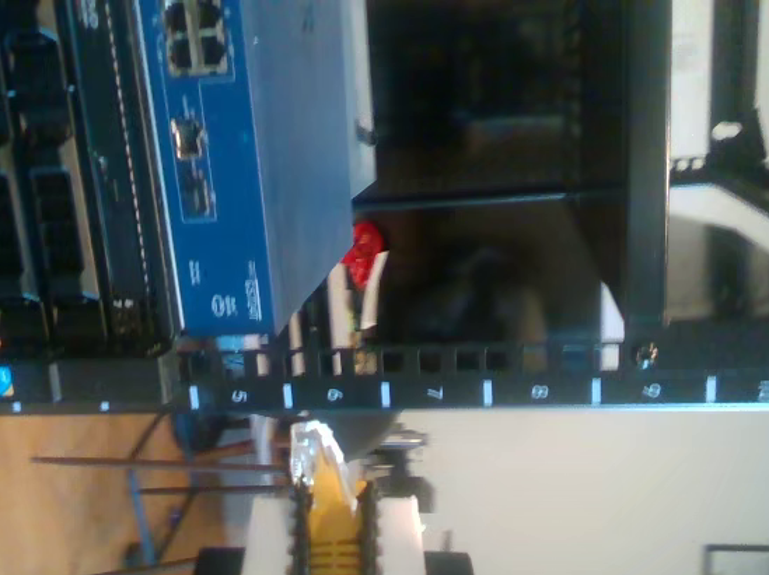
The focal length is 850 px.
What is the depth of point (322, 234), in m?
0.488
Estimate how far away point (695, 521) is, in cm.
297.4
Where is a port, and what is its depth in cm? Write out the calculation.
Pixel: (185, 129)
Edges: (186, 119), (186, 158)
Size in pixels = 158 - 119 = 39 px
True size ≈ 1.6 cm
Depth = focal length · true size / size in pixels = 850 · 1.6 / 39 = 34.9 cm
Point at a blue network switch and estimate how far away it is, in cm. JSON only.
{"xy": [247, 108], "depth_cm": 35.9}
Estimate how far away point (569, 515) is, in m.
3.045
